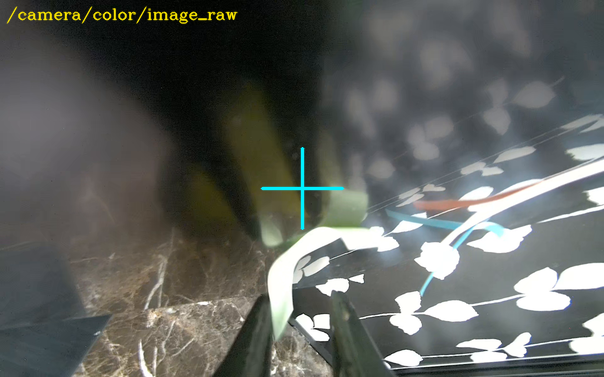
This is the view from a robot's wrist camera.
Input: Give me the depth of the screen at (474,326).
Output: Roughly 508 mm.
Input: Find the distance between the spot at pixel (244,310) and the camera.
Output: Close to 429 mm.
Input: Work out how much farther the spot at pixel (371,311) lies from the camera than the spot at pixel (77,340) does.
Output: Roughly 317 mm.
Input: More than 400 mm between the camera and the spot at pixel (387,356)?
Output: Yes
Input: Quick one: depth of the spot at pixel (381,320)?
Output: Close to 546 mm.
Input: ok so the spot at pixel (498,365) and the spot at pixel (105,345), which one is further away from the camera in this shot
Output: Probably the spot at pixel (498,365).
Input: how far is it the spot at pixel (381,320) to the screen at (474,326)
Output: About 212 mm apart.
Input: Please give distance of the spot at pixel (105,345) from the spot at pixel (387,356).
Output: Looks like 706 mm.
